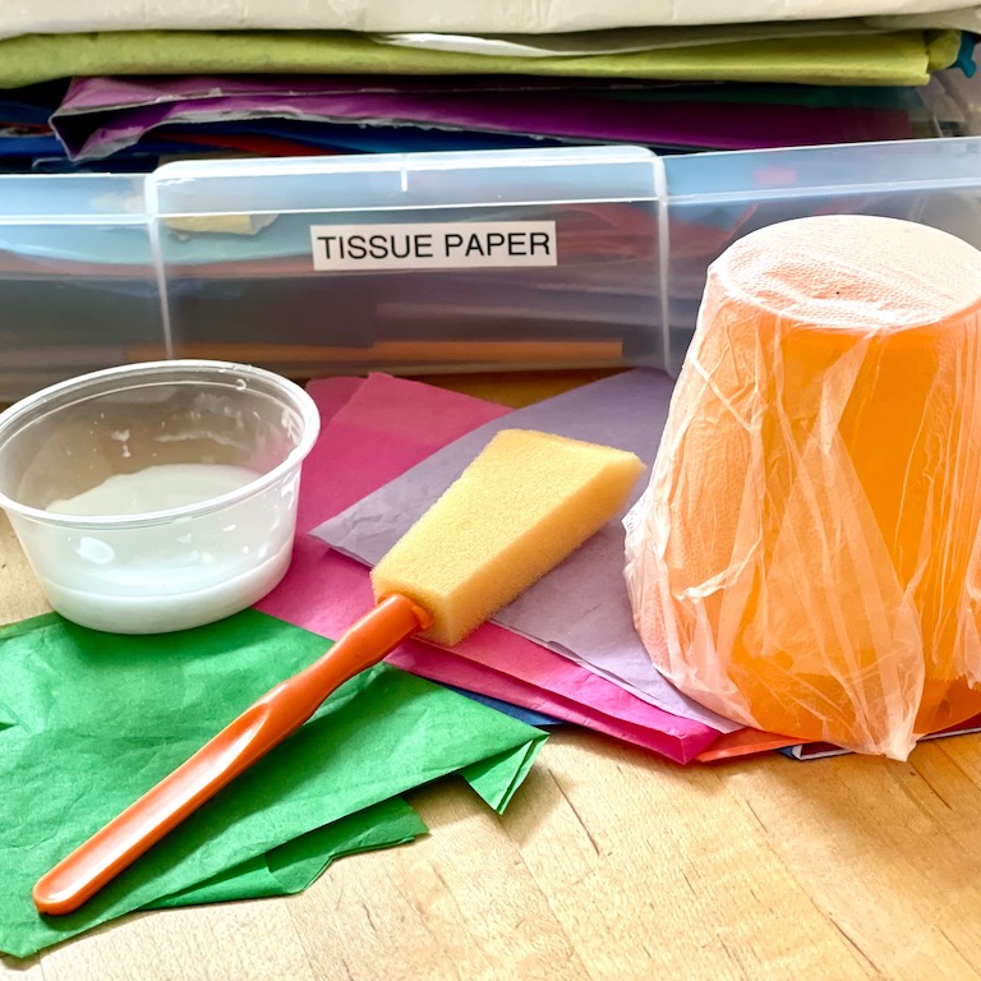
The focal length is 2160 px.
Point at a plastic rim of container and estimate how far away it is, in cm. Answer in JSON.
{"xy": [124, 382], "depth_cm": 50.6}
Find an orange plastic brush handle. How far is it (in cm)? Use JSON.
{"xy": [225, 758], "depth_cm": 42.5}
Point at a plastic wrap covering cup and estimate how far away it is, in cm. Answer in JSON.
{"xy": [846, 491], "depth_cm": 41.4}
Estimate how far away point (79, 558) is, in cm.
46.0
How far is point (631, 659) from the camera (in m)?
0.46
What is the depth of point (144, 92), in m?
0.55
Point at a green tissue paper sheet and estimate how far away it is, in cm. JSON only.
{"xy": [420, 61], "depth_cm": 54.0}
